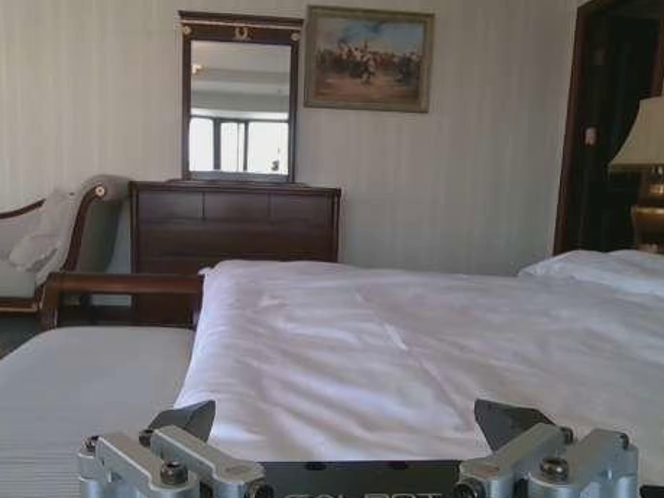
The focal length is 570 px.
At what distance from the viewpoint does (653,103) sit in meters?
2.57

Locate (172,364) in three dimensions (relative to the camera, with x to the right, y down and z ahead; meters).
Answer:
(-0.358, 0.260, 1.264)

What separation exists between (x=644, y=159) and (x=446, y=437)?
242.5 cm

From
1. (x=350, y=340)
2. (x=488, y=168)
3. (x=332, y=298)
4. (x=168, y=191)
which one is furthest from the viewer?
(x=488, y=168)

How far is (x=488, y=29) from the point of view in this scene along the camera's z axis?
12.387 ft

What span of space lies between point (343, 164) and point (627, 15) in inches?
77.58

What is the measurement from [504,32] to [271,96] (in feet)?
5.15

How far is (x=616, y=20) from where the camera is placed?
12.049 ft

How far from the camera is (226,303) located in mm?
1213

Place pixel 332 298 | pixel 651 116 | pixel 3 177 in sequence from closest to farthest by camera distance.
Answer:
1. pixel 332 298
2. pixel 651 116
3. pixel 3 177

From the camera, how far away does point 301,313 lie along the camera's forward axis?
3.557 ft

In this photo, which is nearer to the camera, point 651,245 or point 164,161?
point 651,245

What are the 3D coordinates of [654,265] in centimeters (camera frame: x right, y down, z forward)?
(98.1, 5.3, 175.4)

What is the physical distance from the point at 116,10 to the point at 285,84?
1095 mm

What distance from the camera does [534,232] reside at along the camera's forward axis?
3944mm

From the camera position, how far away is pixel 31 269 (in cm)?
289.1

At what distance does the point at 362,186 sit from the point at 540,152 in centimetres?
123.0

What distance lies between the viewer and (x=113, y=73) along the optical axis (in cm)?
347.7

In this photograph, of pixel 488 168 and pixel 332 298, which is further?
pixel 488 168

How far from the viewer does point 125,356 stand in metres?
1.30

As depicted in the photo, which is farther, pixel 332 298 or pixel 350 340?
pixel 332 298

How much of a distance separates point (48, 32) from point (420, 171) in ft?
7.97

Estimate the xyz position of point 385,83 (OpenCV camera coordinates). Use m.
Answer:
(0.340, -1.048, 3.701)
